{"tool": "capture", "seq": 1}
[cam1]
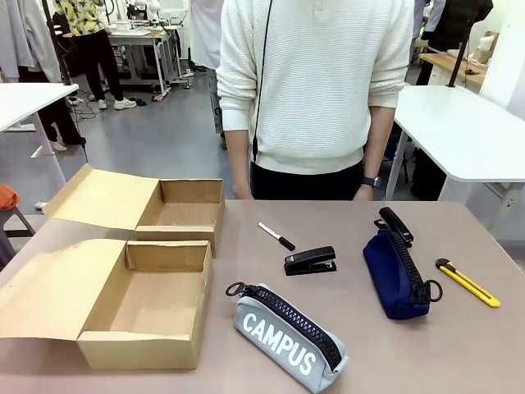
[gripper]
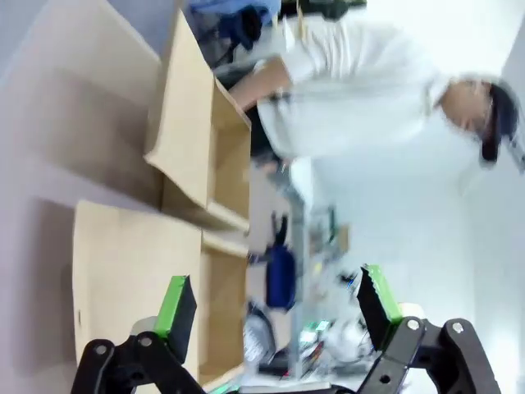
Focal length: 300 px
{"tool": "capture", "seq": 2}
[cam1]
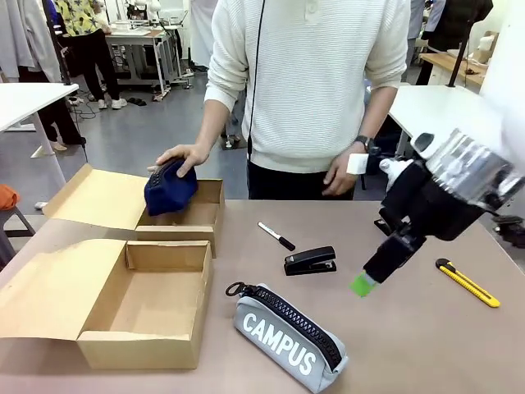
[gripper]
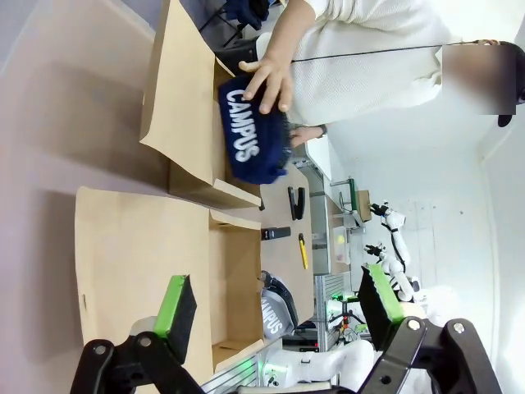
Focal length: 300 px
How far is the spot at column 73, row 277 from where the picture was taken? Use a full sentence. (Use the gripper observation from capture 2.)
From where the picture was taken, the spot at column 73, row 277 is about 0.30 m away.

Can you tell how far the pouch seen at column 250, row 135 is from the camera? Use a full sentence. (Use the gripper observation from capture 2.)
From the lens, the pouch seen at column 250, row 135 is about 0.51 m away.

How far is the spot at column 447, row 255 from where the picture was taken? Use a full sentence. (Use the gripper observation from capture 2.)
From the lens, the spot at column 447, row 255 is about 2.95 m away.

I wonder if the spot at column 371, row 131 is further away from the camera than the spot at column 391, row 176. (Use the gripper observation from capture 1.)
No.

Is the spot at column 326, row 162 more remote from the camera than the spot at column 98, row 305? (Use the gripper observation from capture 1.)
Yes.

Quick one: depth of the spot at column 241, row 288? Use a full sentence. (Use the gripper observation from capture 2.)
The estimated depth of the spot at column 241, row 288 from the camera is 0.58 m.

